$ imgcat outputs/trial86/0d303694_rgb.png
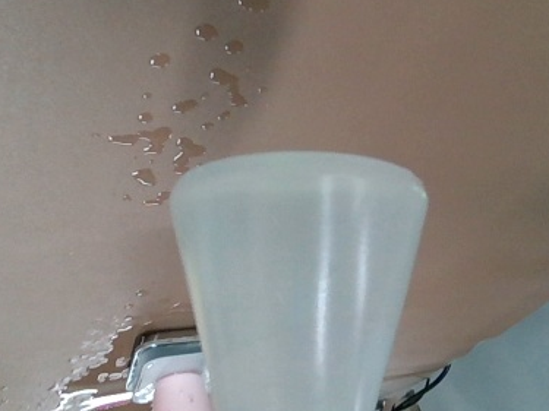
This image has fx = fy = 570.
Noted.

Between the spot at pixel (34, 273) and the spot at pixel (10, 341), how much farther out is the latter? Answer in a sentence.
Compared with the spot at pixel (34, 273), the spot at pixel (10, 341) is farther from the lens by 9 centimetres.
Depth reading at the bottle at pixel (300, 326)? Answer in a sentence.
From the lens, the bottle at pixel (300, 326) is about 12 centimetres away.
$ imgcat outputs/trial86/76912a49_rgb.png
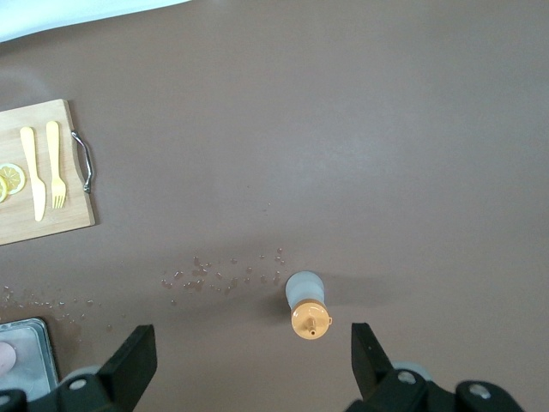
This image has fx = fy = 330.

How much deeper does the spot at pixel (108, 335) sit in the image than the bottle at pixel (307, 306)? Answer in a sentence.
Taking the bottle at pixel (307, 306) as the reference, the spot at pixel (108, 335) is farther away by 17 centimetres.
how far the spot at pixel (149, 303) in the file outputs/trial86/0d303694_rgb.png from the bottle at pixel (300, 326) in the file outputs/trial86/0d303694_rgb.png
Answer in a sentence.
Measured point to point, the spot at pixel (149, 303) in the file outputs/trial86/0d303694_rgb.png and the bottle at pixel (300, 326) in the file outputs/trial86/0d303694_rgb.png are 50 centimetres apart.
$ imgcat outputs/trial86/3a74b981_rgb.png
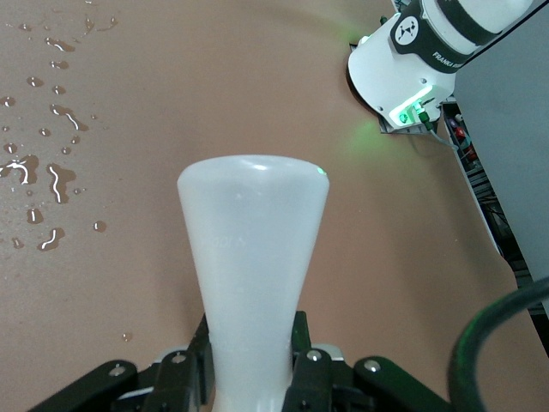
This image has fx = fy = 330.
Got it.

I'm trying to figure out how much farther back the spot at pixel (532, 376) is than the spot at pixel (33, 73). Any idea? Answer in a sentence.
Compared with the spot at pixel (33, 73), the spot at pixel (532, 376) is farther from the lens by 22 centimetres.
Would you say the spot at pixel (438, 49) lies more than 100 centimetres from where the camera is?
No.
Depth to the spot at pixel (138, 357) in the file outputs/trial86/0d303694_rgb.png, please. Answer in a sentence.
The spot at pixel (138, 357) in the file outputs/trial86/0d303694_rgb.png appears at a camera distance of 64 centimetres.
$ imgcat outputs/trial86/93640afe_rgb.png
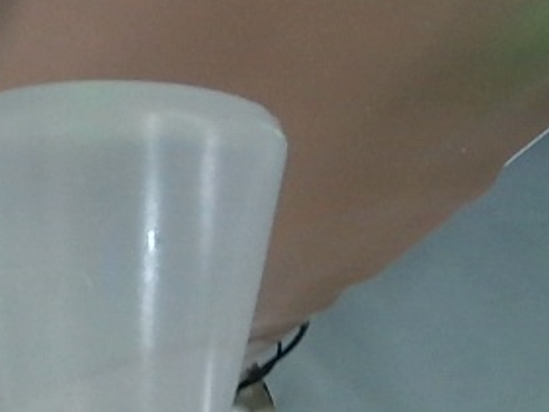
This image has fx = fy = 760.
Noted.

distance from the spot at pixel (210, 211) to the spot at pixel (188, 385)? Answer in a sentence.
The straight-line distance between the spot at pixel (210, 211) and the spot at pixel (188, 385) is 3 centimetres.
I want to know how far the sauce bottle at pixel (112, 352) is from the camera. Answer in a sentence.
The distance from the camera to the sauce bottle at pixel (112, 352) is 12 centimetres.
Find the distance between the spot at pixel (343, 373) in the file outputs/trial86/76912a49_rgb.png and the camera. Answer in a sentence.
The spot at pixel (343, 373) in the file outputs/trial86/76912a49_rgb.png appears at a camera distance of 63 centimetres.
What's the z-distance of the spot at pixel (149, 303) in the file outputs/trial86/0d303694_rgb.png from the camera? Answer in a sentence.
The camera sees the spot at pixel (149, 303) in the file outputs/trial86/0d303694_rgb.png at a depth of 60 centimetres.
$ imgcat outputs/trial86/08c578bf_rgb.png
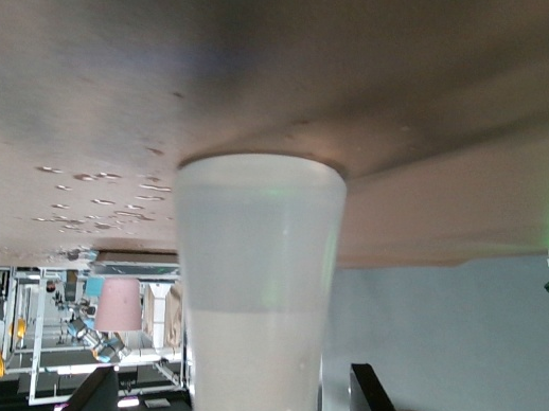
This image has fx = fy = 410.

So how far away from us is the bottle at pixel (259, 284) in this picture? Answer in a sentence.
The estimated depth of the bottle at pixel (259, 284) from the camera is 14 centimetres.
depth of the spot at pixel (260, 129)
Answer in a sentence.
The camera sees the spot at pixel (260, 129) at a depth of 12 centimetres.
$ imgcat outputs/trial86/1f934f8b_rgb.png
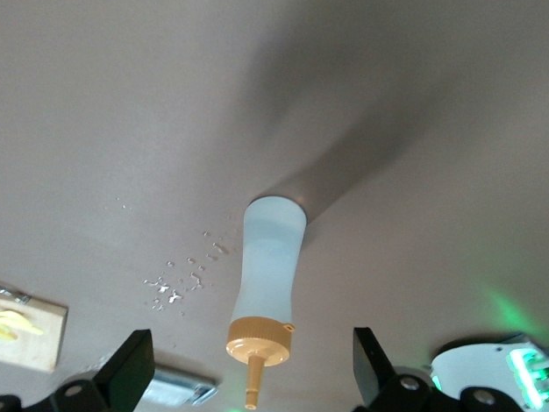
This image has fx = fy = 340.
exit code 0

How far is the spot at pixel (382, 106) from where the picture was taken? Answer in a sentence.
The range from the camera to the spot at pixel (382, 106) is 29 centimetres.
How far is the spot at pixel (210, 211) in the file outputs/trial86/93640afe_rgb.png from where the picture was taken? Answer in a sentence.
Seen from the camera, the spot at pixel (210, 211) in the file outputs/trial86/93640afe_rgb.png lies at a depth of 12 centimetres.
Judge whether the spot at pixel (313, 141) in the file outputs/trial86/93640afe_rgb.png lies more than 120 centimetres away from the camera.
No.
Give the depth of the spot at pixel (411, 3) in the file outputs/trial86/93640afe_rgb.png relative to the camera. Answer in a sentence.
The camera's distance to the spot at pixel (411, 3) in the file outputs/trial86/93640afe_rgb.png comes out to 52 centimetres.
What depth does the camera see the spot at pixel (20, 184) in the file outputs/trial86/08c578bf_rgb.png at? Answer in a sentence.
Along the camera's viewing axis, the spot at pixel (20, 184) in the file outputs/trial86/08c578bf_rgb.png is 19 centimetres out.
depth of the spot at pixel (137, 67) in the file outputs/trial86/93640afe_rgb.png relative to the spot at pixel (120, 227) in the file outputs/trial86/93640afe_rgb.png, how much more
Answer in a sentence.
The front-to-back separation from the spot at pixel (120, 227) in the file outputs/trial86/93640afe_rgb.png back to the spot at pixel (137, 67) in the file outputs/trial86/93640afe_rgb.png is 34 centimetres.
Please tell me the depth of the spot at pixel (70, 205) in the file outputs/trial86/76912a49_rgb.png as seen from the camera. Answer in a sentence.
Relative to the camera, the spot at pixel (70, 205) in the file outputs/trial86/76912a49_rgb.png sits at a depth of 61 centimetres.
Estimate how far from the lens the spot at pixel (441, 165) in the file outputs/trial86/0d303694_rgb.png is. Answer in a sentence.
Seen from the camera, the spot at pixel (441, 165) in the file outputs/trial86/0d303694_rgb.png lies at a depth of 50 centimetres.
